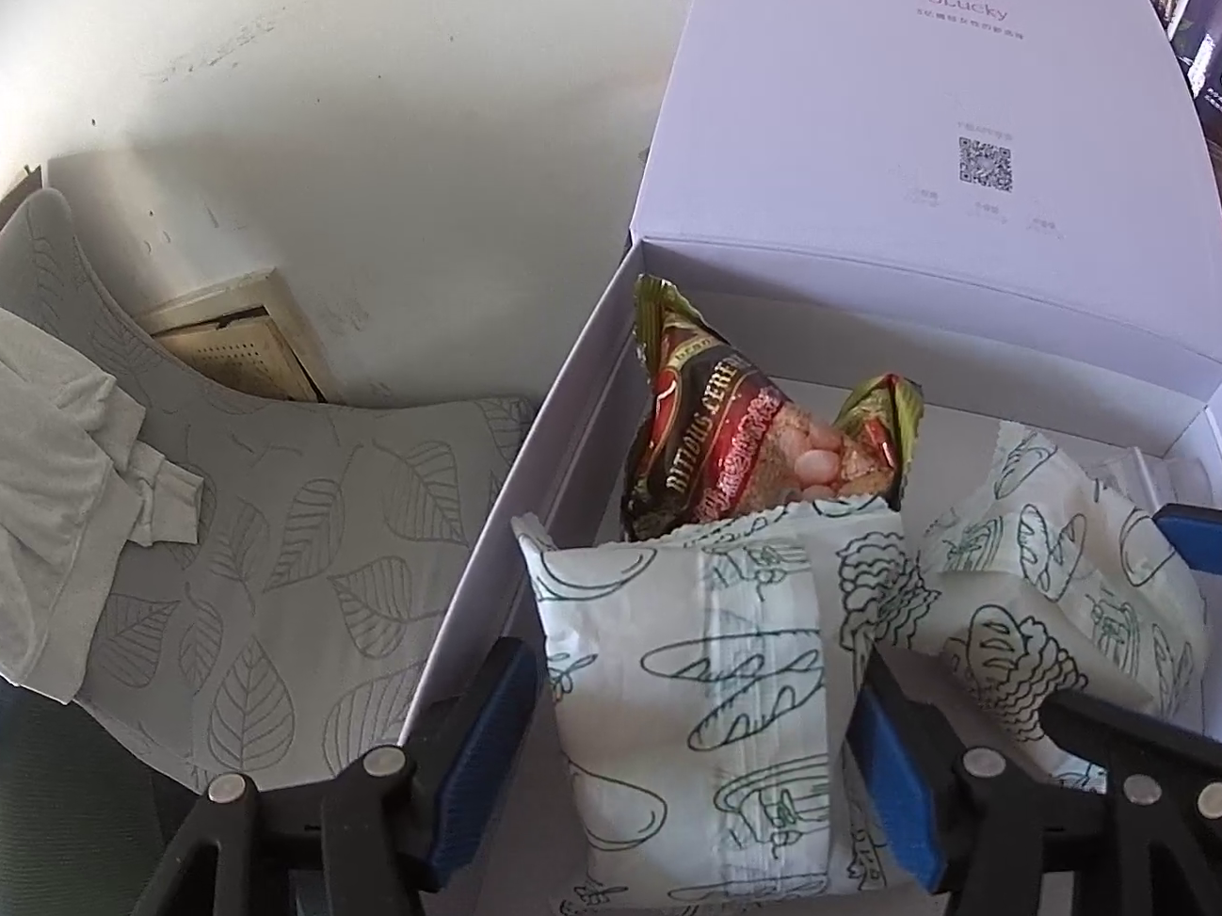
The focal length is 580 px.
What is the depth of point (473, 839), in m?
0.073
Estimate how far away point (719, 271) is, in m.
0.174
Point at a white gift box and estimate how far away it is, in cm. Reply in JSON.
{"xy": [518, 498], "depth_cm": 12.4}
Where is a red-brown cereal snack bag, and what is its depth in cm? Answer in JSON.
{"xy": [744, 441], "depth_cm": 12.8}
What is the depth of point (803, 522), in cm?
11.1
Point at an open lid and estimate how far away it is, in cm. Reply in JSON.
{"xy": [941, 121], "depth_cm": 15.2}
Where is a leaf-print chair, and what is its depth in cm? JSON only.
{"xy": [329, 564], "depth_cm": 49.3}
